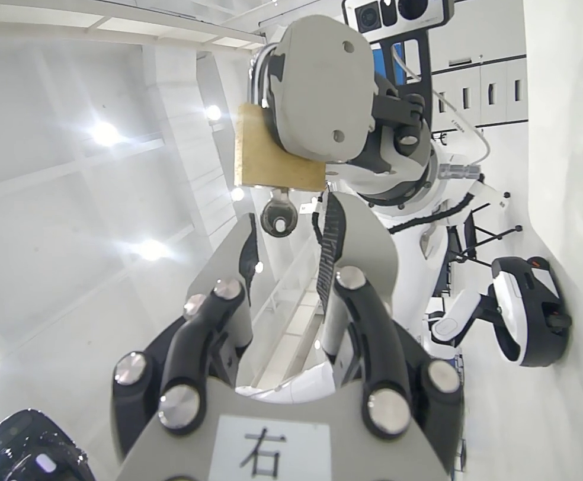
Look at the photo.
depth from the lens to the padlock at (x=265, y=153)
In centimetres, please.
About 10.8 cm

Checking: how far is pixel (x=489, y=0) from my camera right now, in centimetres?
About 145.3 cm

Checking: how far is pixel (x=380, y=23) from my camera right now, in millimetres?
About 168 mm

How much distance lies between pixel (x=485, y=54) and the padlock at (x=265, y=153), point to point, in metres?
About 2.104 m

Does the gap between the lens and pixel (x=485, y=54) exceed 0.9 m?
Yes

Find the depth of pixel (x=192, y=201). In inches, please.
About 152.1 in

